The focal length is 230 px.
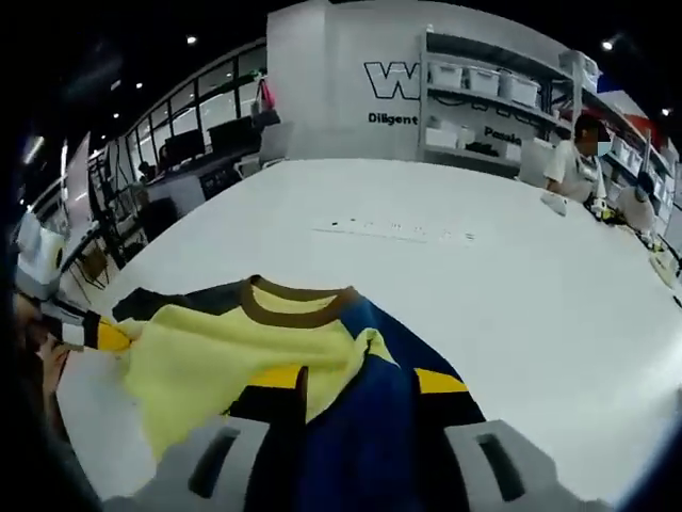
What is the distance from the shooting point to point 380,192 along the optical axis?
0.511m

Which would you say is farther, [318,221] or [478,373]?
[318,221]

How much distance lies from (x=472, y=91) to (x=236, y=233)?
1978 millimetres

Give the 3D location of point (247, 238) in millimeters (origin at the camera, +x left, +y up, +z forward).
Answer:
(188, 51, 365)

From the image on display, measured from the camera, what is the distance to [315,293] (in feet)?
0.817

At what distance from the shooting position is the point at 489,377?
15.7cm

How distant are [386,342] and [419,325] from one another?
1.97 inches

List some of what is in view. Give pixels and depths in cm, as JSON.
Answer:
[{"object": "shelves", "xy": [501, 101], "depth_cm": 116.1}]

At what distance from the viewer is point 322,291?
0.824ft

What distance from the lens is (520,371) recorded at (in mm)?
154

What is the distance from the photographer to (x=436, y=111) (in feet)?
6.099

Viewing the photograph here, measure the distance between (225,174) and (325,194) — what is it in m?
1.880

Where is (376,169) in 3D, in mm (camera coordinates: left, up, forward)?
(-77, 334, 713)

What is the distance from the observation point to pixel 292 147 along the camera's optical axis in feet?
6.010

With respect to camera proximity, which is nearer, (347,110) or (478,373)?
(478,373)

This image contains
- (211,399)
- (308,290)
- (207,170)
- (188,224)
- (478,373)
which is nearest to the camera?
(211,399)

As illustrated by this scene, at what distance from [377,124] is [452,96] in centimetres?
88.5

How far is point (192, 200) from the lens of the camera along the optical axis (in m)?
1.631
